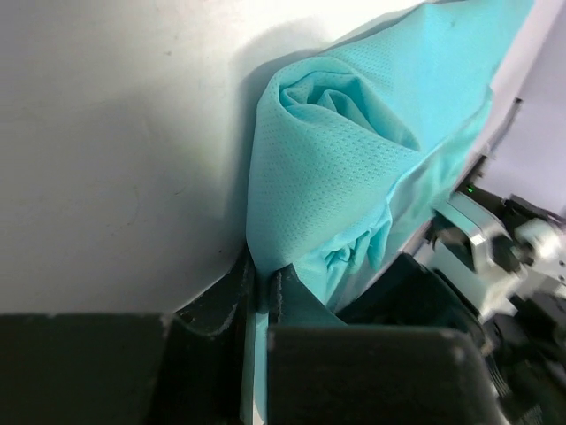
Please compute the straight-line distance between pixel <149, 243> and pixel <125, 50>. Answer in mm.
55
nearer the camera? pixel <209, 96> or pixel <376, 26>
pixel <209, 96>
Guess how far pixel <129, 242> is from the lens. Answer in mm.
98
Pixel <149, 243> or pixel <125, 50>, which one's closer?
pixel <125, 50>
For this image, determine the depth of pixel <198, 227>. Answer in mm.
119
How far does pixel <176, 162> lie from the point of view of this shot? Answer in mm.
97
